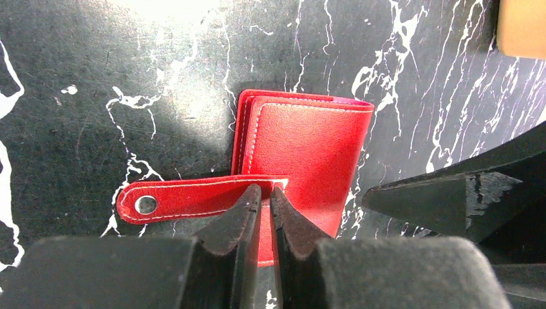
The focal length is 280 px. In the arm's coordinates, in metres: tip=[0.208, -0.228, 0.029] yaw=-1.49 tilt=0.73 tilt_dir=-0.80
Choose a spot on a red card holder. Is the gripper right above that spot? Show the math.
Red card holder: at (300, 131)
Spot straight below the gripper: (263, 190)
Offset right in the picture ≈ 0.020 m
Offset up in the picture ≈ 0.031 m
Picture right, in the arm's axes = (cos(yaw), sin(yaw)) = (cos(-1.49), sin(-1.49)) = (0.081, -0.997)
Picture up, in the arm's axes = (-sin(yaw), cos(yaw)) = (0.997, 0.081)
Move = offset right · picture right + offset up · picture up = 0.020 · (0.081, -0.997) + 0.031 · (0.997, 0.081) = (0.033, -0.017) m
New position = tip + move = (0.208, -0.228) + (0.033, -0.017) = (0.241, -0.245) m
Length of the move = √(0.033² + (-0.017)²) = 0.037 m
Lined up (within 0.02 m)? 0.037 ≥ 0.02, so no
